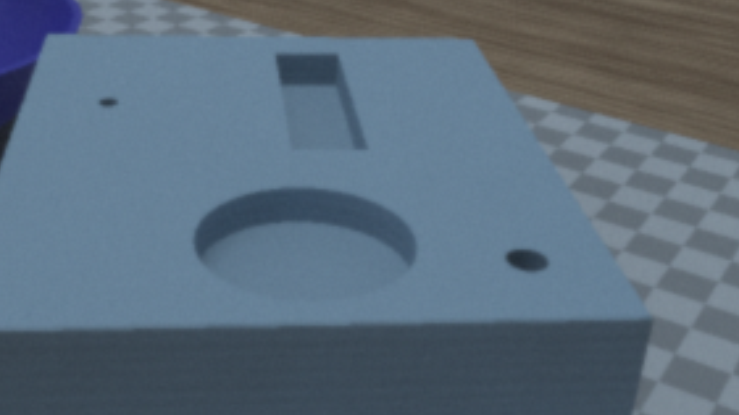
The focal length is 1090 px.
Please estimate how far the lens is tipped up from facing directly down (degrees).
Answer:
62 degrees
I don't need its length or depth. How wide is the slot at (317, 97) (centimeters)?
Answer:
1.8 cm
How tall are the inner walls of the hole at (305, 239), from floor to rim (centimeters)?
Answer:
0.9 cm
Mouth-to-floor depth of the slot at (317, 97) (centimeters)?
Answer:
1.0 cm
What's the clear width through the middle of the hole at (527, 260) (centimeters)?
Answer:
0.8 cm
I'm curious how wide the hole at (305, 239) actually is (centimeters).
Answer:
4.4 cm
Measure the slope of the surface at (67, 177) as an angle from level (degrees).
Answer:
0 degrees
